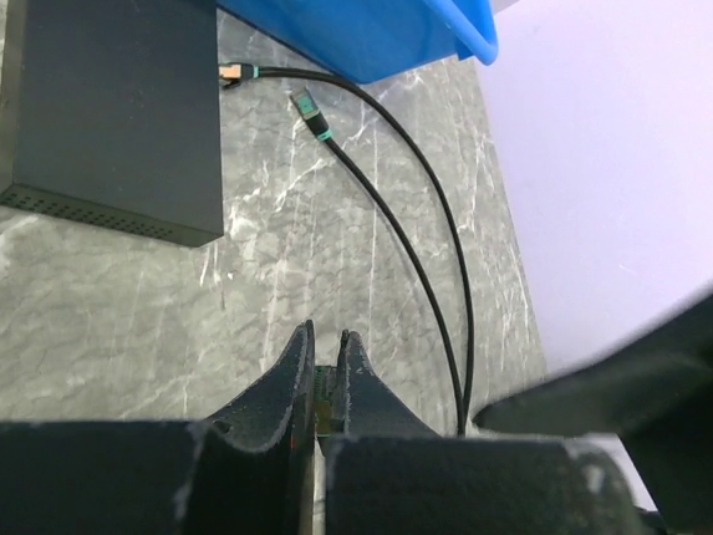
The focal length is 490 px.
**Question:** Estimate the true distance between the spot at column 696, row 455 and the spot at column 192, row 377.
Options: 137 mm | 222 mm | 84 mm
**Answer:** 222 mm

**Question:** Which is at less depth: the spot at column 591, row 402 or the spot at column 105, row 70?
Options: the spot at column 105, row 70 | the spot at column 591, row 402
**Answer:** the spot at column 591, row 402

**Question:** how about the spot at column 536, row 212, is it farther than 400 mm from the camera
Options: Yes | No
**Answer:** Yes

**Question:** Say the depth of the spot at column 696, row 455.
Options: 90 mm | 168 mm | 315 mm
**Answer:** 168 mm

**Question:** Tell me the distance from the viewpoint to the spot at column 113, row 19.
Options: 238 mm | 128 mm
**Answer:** 238 mm

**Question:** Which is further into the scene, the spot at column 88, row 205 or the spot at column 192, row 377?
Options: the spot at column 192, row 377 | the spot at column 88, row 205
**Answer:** the spot at column 192, row 377

